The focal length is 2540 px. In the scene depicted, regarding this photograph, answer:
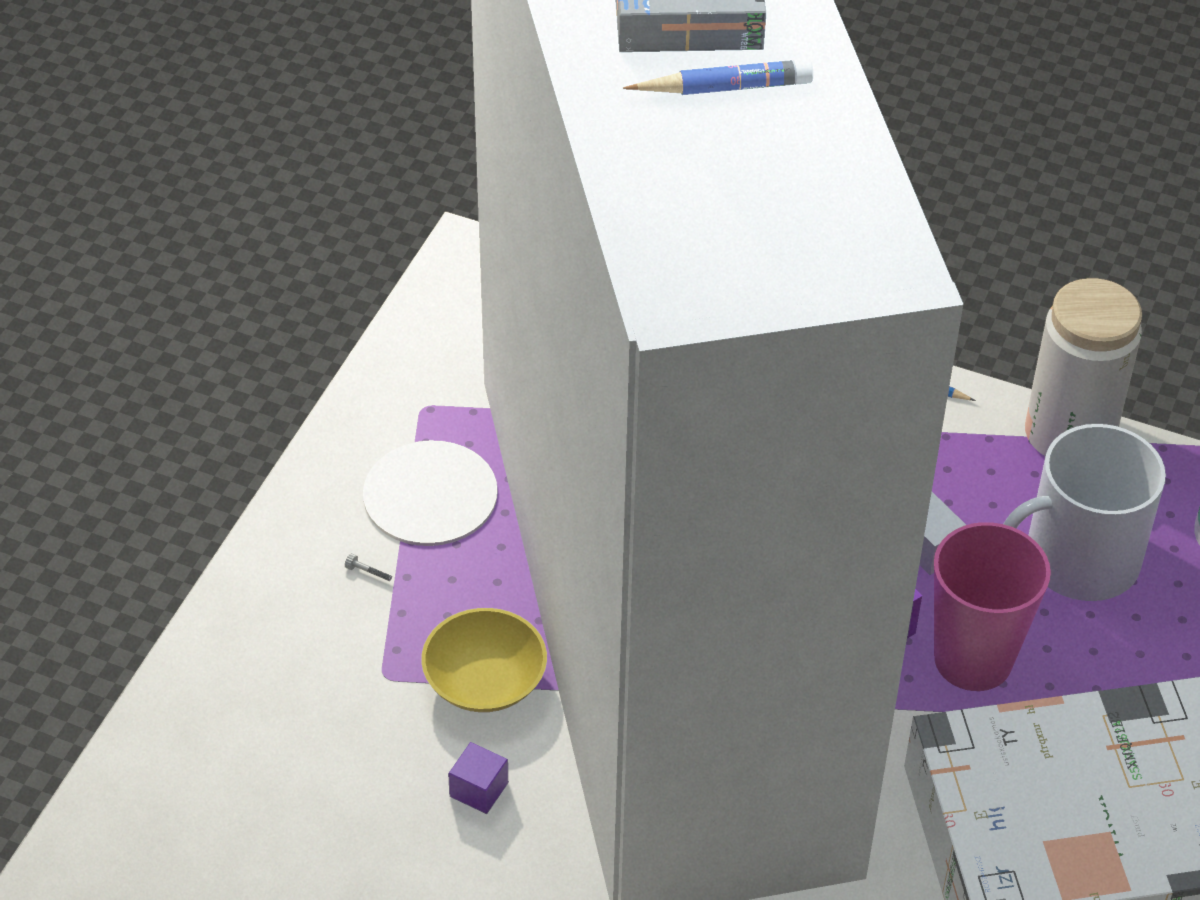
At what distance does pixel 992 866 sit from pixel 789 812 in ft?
0.464

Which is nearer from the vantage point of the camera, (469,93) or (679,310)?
(679,310)

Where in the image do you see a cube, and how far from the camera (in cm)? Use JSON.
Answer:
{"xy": [478, 778], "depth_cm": 175.1}

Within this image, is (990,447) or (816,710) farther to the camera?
(990,447)

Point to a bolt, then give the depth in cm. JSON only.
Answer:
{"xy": [354, 563], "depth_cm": 190.4}

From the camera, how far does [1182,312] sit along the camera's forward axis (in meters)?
2.985

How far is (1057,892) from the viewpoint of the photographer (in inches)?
65.33

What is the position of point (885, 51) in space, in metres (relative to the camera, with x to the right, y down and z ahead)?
(0.370, -0.516, 3.292)

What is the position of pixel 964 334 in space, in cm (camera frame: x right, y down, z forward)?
(42.4, -13.4, 295.7)

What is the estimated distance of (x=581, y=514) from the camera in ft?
5.172

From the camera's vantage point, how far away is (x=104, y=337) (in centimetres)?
293.7

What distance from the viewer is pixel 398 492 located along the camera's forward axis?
195.4 centimetres

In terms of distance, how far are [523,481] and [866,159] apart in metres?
0.544

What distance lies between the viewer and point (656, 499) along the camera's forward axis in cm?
138.5

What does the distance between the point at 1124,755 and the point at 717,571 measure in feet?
1.415

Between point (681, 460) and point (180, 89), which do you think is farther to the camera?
point (180, 89)

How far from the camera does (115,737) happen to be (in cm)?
180.7

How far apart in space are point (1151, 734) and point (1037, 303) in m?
1.309

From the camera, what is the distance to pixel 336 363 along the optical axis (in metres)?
2.914
